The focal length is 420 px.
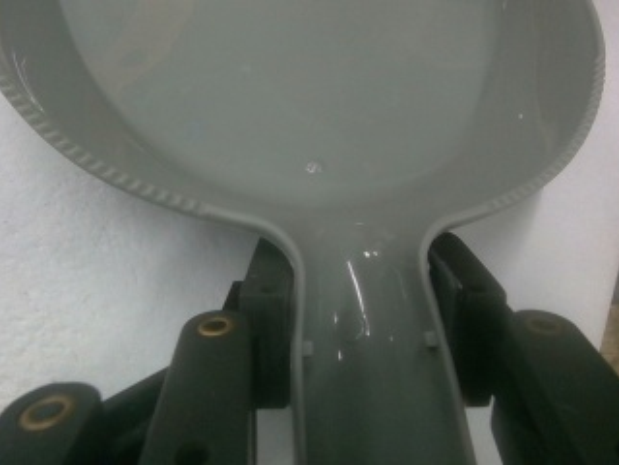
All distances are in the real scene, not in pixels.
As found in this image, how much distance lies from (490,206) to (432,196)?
0.017 metres

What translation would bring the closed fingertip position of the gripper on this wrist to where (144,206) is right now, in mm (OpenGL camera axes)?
(-57, 15, -4)

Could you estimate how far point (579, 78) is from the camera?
11.6cm

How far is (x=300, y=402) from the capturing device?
6.9 cm

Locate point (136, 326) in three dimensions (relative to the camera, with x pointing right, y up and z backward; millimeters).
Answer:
(-44, -24, -107)

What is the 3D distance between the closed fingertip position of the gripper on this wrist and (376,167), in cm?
2.8

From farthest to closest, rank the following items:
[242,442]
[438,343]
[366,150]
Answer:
[366,150]
[438,343]
[242,442]

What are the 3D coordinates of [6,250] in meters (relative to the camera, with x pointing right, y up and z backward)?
(-0.078, -0.005, -0.109)

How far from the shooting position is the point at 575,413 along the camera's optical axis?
0.164 feet

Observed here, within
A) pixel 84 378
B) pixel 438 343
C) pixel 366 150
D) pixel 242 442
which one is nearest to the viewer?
pixel 242 442

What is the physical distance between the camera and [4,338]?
0.334 ft

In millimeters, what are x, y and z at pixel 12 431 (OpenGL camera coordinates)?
(-36, -24, -51)

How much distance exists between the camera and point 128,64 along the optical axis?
4.43 inches

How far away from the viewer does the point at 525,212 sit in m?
0.138

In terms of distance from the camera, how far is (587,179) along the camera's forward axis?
0.146 meters

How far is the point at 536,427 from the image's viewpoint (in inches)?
2.13

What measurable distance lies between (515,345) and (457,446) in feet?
0.057

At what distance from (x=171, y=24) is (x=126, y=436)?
110 millimetres

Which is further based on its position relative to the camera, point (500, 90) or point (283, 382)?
point (500, 90)

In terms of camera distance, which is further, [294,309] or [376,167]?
[376,167]

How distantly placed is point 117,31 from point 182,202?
6.9 cm

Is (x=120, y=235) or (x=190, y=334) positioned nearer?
(x=190, y=334)

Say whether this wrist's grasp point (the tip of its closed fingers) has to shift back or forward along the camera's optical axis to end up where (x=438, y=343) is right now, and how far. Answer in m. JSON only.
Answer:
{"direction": "back", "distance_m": 0.042}

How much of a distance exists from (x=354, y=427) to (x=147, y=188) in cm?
5.4

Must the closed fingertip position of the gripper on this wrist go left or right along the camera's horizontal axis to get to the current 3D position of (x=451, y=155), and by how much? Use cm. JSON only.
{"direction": "right", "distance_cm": 3.2}

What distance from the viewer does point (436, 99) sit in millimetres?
138

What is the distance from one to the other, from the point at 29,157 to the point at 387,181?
10.1 cm
